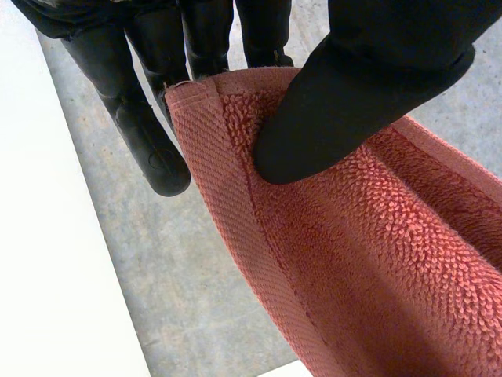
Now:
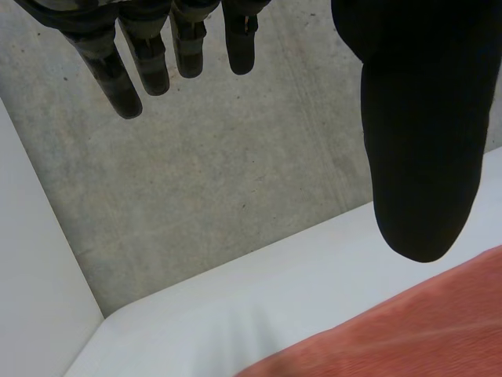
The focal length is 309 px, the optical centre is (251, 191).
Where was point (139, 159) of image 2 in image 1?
[206, 249]
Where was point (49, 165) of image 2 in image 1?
[124, 255]
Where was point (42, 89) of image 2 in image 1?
[124, 186]
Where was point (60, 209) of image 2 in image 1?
[131, 298]
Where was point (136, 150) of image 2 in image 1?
[204, 240]
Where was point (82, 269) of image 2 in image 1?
[147, 361]
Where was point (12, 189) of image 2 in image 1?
[93, 284]
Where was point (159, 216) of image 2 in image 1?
[224, 307]
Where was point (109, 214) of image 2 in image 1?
[176, 304]
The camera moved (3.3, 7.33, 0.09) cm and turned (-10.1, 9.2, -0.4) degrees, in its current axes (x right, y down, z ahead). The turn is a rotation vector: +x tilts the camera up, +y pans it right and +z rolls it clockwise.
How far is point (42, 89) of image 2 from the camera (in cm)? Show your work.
In image 1: (124, 186)
Lens distortion: small
Corrected for the turn = (124, 186) rotated by (10.1, -9.2, 0.4) degrees = (58, 127)
Parallax in y = 127 − 89 = 38 px
Pixels from centre = 127 − 191 = -64 px
Depth = (focal length × move down − pixels from centre × move ahead) / parallax = (309 × 7.33 − (-64) × 0.09) / 38 = (2264.97 − (-5.76)) / 38 = 2270.73 / 38 = 59.8 cm
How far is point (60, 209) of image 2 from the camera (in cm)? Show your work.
In image 1: (131, 298)
Lens distortion: small
Corrected for the turn = (131, 298) rotated by (10.1, -9.2, 0.4) degrees = (76, 245)
Parallax in y = 245 − 209 = 36 px
Pixels from centre = 245 − 191 = 54 px
Depth = (focal length × move down − pixels from centre × move ahead) / parallax = (309 × 7.33 − 54 × 0.09) / 36 = (2264.97 − 4.86) / 36 = 2260.11 / 36 = 62.8 cm
